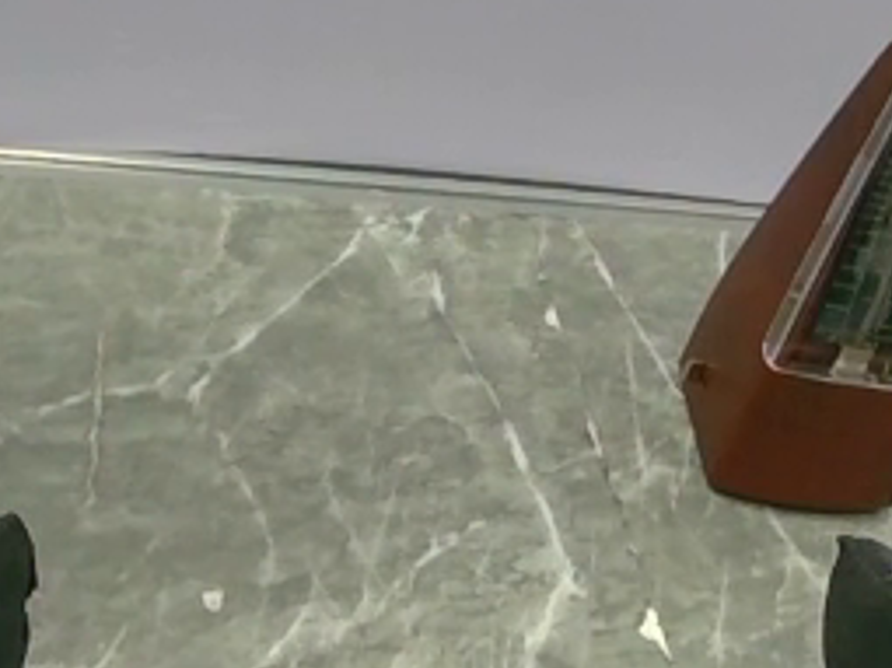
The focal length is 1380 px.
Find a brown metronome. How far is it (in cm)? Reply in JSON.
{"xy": [820, 327], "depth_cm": 59.0}
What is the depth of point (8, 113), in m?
0.719
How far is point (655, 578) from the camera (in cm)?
58.1
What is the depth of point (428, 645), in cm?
52.7
